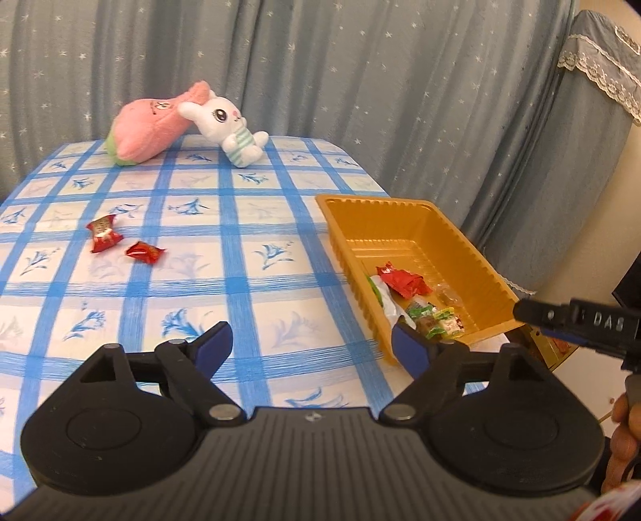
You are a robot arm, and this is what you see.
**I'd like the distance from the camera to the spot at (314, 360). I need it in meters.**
0.285 meters

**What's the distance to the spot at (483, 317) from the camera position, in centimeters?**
35.0 centimeters

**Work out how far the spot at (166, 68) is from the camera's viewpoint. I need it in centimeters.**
65.2 centimeters

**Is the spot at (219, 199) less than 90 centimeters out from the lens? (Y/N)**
Y

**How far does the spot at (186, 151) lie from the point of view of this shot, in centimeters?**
61.4 centimeters

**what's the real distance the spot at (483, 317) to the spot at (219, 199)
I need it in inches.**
17.3 inches

